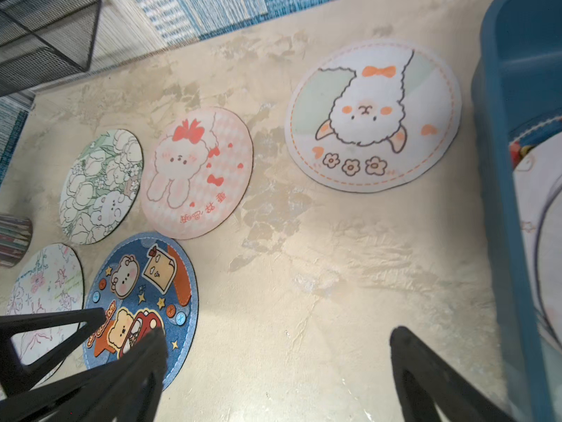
the depth move for the white alpaca coaster at (x=371, y=125) to reach the floral coaster at (x=102, y=183), relative to the camera, is farther
Increasing the gripper's distance from the white alpaca coaster at (x=371, y=125) requires a lateral move to the left.
Since the floral coaster at (x=102, y=183) won't move, the curled pink coaster at (x=197, y=174) must go to the left in the image to meet it.
